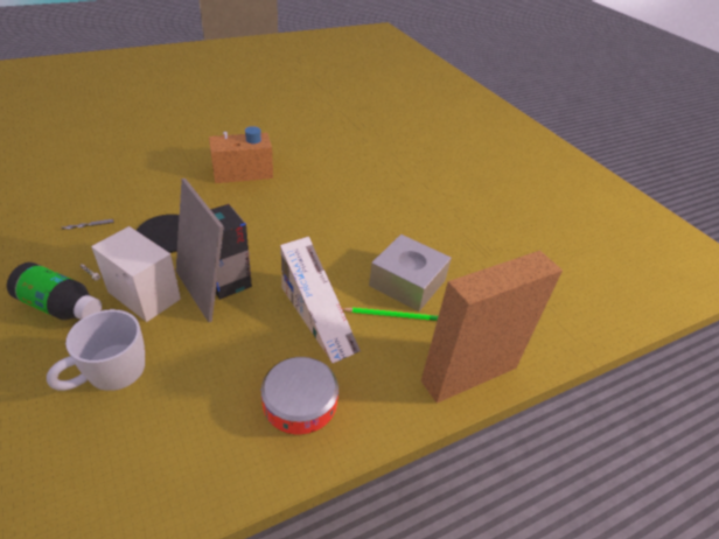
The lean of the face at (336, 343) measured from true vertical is 62°.
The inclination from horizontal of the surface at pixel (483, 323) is 90°.
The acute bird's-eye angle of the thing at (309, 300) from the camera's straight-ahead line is 35°.
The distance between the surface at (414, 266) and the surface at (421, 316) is 3 inches.
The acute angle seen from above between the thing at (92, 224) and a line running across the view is 20°.
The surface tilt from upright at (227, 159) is 0°.
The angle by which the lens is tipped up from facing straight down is 48°.
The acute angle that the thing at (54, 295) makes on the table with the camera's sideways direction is 24°.
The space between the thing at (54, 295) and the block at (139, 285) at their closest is 1 inch.
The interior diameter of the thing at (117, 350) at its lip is 3 inches.
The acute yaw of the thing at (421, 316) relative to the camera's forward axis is 89°.
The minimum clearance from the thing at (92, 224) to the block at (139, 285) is 5 inches.
